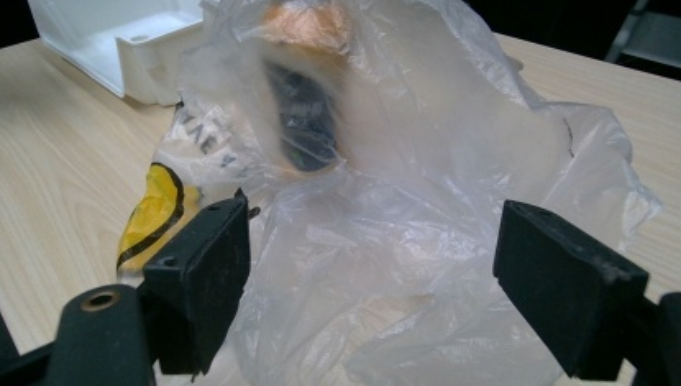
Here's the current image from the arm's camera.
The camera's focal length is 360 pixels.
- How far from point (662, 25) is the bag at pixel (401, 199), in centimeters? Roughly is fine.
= 172
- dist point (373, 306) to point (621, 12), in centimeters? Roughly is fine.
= 175
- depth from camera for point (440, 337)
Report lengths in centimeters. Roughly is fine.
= 19
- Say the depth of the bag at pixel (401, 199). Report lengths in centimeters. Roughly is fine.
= 25
